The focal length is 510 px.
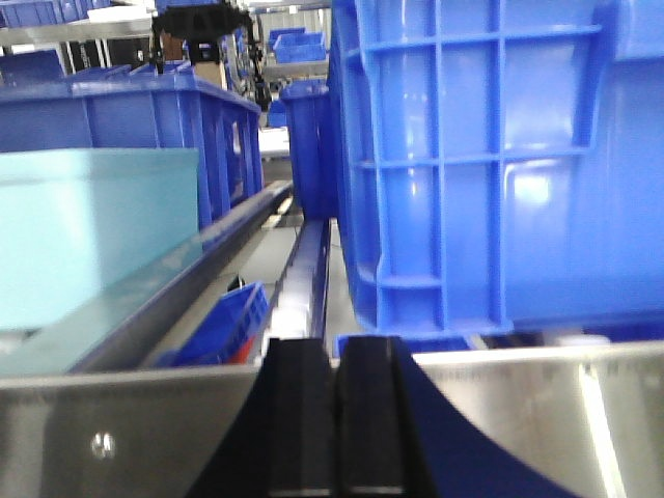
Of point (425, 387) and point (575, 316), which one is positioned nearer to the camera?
point (425, 387)

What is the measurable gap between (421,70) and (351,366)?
0.18 metres

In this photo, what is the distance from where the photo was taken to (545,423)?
0.20 m

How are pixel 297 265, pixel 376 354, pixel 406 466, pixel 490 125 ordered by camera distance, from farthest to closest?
pixel 297 265, pixel 490 125, pixel 376 354, pixel 406 466

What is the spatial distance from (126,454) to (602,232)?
244mm

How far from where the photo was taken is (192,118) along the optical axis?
0.56m

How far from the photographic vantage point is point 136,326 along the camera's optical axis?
29.7cm

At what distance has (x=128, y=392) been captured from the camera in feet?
0.67

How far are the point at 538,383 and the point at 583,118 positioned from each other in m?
0.13

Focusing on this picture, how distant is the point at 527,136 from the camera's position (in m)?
0.25

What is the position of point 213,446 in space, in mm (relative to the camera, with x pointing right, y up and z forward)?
(-45, -81, 195)

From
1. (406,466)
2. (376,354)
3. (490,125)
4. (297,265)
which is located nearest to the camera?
(406,466)

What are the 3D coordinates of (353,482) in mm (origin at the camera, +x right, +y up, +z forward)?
(3, -35, 72)

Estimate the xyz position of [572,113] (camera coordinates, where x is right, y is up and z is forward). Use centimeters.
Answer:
(11.6, 5.7, 24.9)

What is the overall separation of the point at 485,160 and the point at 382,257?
7.1cm

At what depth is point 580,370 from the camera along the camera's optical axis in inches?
8.14

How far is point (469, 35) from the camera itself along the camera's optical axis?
23.7 cm

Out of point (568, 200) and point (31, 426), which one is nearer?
point (31, 426)

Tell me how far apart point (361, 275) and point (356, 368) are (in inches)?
7.28

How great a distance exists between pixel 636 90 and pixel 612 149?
29mm

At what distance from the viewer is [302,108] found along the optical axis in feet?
2.12

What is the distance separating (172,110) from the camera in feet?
1.72

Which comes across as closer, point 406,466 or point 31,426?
point 406,466
